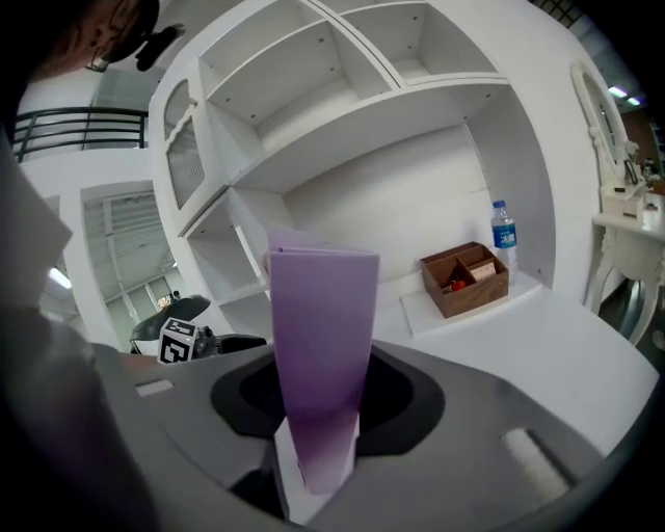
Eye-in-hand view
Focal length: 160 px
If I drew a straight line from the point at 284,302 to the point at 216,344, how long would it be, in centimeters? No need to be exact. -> About 31 centimetres.
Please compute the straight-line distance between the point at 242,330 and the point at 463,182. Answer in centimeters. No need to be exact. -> About 92 centimetres.
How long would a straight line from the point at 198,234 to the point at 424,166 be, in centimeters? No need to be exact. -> About 77 centimetres.
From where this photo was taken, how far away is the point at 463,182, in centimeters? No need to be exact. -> About 40 centimetres.
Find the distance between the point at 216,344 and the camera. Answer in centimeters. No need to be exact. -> About 24 centimetres.
